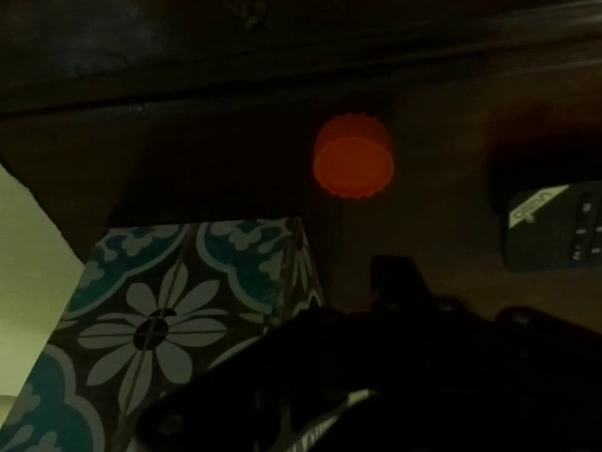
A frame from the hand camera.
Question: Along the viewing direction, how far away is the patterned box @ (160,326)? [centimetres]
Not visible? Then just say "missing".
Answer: 20.1 cm

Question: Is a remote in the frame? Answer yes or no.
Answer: Yes

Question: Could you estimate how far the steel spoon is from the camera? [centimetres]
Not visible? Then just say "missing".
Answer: missing

